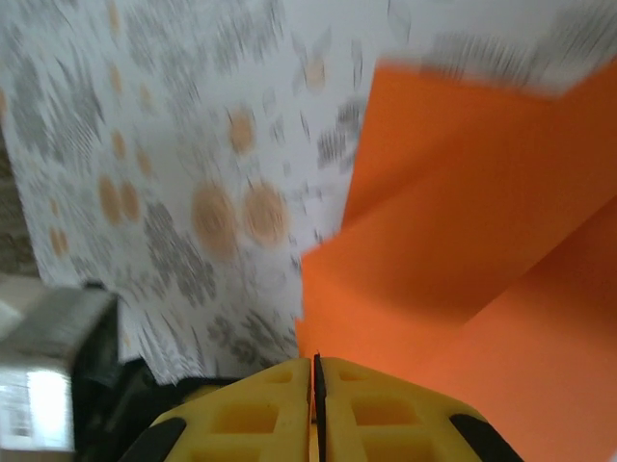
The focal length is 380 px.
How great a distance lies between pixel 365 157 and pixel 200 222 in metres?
0.12

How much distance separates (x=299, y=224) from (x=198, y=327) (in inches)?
4.85

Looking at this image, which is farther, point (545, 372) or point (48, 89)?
point (48, 89)

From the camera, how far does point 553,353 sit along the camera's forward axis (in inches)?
3.76

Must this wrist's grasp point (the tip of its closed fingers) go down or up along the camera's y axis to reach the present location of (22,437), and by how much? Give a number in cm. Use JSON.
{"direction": "down", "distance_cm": 3.5}

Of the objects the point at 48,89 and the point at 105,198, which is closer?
the point at 105,198

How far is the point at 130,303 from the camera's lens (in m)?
0.31

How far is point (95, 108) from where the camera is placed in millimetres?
273

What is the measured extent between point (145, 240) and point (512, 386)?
0.24m

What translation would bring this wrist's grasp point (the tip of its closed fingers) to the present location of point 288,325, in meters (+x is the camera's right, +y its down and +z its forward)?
(-0.012, 0.008, 0.079)

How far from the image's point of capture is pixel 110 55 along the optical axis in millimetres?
238

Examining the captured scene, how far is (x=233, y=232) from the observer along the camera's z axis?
18.6 centimetres

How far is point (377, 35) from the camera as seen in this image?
11.2 cm

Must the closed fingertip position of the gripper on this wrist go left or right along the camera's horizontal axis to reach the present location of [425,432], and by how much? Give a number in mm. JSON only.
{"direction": "right", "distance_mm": 16}

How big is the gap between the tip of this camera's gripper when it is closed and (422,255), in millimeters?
43

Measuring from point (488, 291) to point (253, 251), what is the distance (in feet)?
0.36

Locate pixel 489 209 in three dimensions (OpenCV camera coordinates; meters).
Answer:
(0.043, -0.005, 0.091)

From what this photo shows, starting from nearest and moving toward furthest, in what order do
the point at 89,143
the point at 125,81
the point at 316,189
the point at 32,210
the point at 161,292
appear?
the point at 316,189, the point at 125,81, the point at 161,292, the point at 89,143, the point at 32,210

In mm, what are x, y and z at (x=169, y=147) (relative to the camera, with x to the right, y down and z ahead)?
(-80, -47, 212)

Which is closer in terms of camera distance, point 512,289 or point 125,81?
point 512,289

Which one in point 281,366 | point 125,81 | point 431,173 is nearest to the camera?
point 281,366

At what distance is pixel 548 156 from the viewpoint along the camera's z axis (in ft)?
0.27

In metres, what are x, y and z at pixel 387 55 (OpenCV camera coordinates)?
(0.023, -0.052, 0.112)

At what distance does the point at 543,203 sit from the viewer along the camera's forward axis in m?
0.08

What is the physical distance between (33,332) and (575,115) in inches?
6.30

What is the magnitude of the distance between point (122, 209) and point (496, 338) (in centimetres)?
26.4

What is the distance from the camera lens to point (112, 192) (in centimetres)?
28.7
